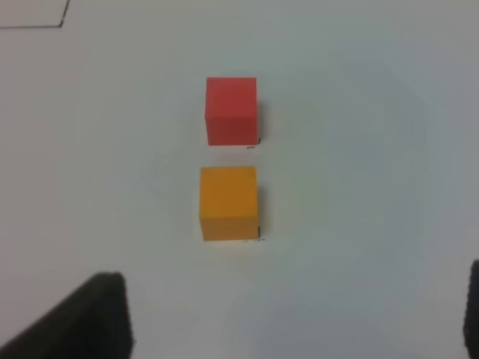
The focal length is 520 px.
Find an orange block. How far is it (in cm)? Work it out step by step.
Location: (227, 188)
Edges: (227, 167), (229, 239)
Span in pixels = √((229 − 227)² + (239 − 167)²) = 72 px
Physical span ≈ 5.3 cm
Distance from the camera = focal length × physical span / span in pixels = 520 × 5.3 / 72 = 38.3 cm
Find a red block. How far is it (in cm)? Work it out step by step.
Location: (231, 96)
Edges: (230, 78), (232, 144)
Span in pixels = √((232 − 230)² + (144 − 78)²) = 66 px
Physical span ≈ 5.4 cm
Distance from the camera = focal length × physical span / span in pixels = 520 × 5.4 / 66 = 42.5 cm
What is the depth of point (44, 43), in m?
0.503
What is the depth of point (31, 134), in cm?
43.9
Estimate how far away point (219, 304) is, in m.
0.362
